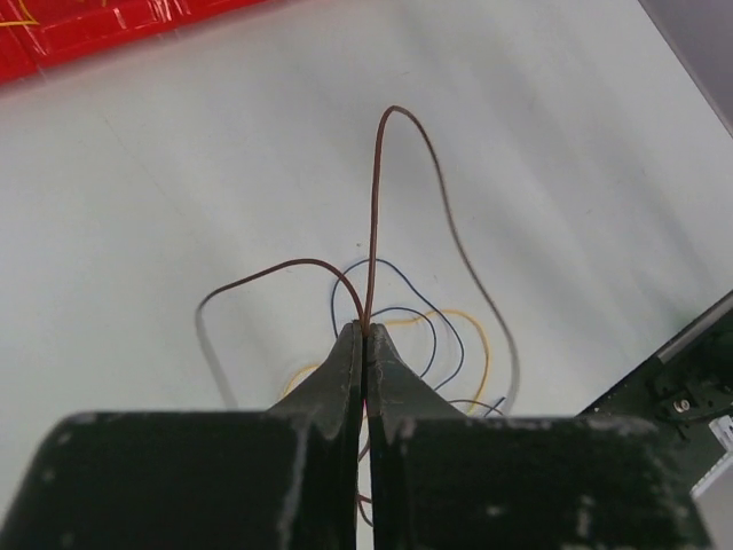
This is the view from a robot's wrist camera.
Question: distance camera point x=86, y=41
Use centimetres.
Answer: Roughly 37.4 cm.

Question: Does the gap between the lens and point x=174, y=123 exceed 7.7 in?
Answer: Yes.

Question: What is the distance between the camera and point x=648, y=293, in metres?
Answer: Roughly 0.492 m.

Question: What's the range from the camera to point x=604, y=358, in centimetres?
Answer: Roughly 46.0 cm.

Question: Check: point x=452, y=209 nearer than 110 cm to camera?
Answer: Yes.

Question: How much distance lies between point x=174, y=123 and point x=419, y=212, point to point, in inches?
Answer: Roughly 9.6 in.

